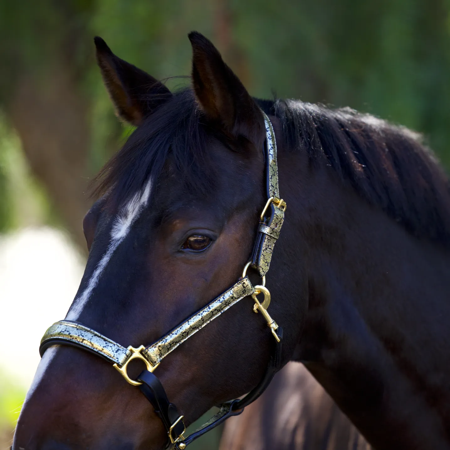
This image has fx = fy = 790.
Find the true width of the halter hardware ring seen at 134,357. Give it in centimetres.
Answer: about 5.5 centimetres
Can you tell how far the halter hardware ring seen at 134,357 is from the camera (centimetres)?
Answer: about 120.4 centimetres
